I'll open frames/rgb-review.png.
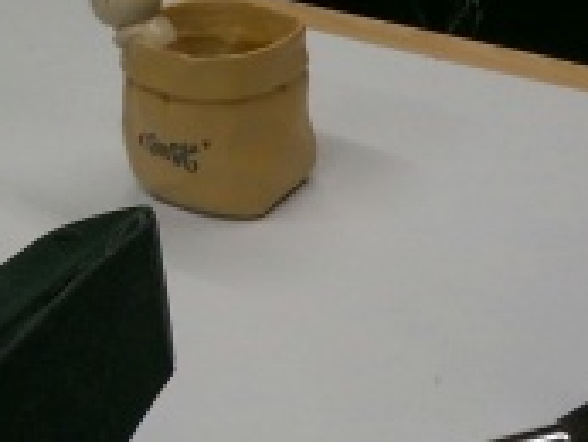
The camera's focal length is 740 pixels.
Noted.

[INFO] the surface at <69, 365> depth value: 8 cm.
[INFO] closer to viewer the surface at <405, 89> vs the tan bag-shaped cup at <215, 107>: The tan bag-shaped cup at <215, 107>.
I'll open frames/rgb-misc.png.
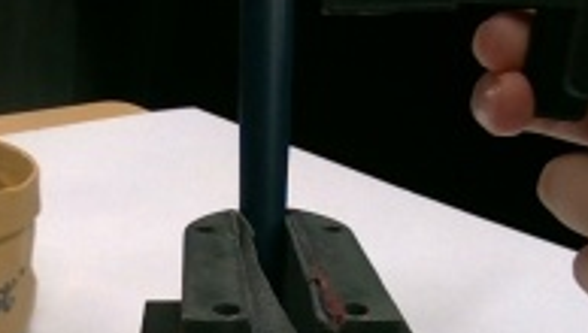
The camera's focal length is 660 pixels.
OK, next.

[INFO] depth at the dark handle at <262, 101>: 10 cm.
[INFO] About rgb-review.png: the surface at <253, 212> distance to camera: 34 cm.
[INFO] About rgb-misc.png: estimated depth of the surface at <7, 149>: 27 cm.
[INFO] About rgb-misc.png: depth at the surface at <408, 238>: 47 cm.
